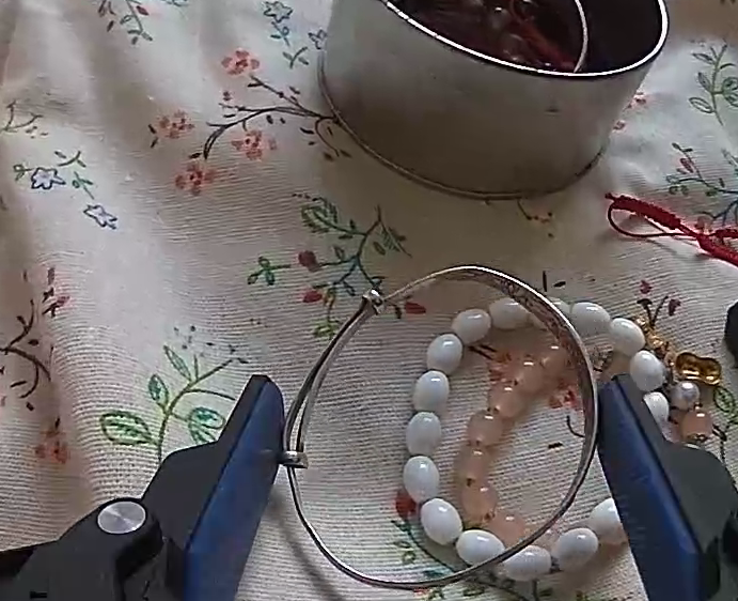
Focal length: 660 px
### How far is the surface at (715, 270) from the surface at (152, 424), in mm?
152 millimetres

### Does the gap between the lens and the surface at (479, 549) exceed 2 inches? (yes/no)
yes

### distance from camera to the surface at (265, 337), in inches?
6.1 inches

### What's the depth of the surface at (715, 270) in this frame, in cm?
17.0 centimetres

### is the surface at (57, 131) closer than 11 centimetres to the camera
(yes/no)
no

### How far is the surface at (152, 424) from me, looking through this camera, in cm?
12.1 centimetres

